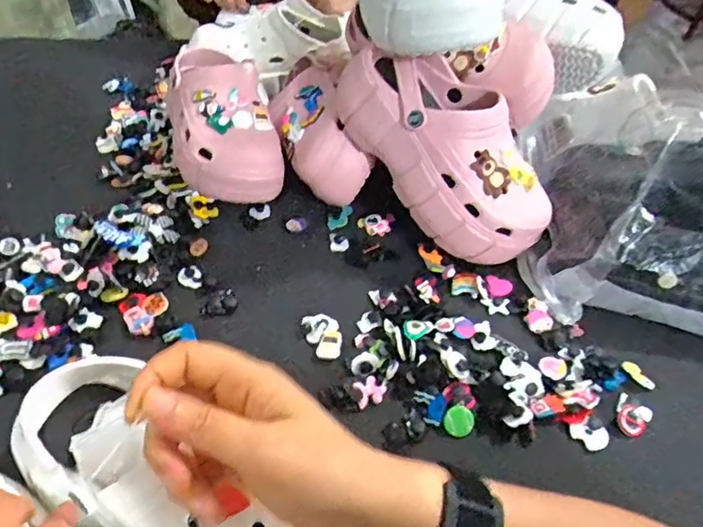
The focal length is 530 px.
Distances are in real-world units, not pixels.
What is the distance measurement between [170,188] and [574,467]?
50.0cm

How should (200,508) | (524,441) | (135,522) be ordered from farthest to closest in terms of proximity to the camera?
(524,441)
(135,522)
(200,508)

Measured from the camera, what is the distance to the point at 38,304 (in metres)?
0.487

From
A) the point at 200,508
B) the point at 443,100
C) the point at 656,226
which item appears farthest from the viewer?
the point at 443,100

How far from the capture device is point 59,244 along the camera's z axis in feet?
1.793

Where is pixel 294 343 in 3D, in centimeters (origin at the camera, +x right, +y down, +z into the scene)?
(-5.2, 7.4, 48.7)

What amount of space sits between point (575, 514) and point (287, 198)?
43.8cm

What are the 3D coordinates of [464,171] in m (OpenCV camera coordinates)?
(0.107, -0.087, 0.504)

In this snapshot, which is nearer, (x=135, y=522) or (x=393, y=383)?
(x=135, y=522)

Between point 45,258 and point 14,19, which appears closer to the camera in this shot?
point 45,258

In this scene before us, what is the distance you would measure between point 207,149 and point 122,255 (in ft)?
0.465

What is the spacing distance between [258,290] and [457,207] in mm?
211

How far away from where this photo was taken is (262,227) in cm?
59.8

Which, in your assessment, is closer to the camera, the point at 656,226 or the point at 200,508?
the point at 200,508

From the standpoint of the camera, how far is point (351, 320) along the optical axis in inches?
20.28

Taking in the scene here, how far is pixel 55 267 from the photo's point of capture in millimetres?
524

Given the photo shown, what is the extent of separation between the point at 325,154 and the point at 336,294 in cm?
15.4

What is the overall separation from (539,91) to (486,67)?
0.064 metres

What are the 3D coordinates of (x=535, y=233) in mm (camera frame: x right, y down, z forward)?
(183, -30, 533)

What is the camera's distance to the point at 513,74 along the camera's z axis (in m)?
0.543

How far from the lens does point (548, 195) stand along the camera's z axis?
1.843ft

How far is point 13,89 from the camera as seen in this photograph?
0.957 m

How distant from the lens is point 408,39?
472 mm
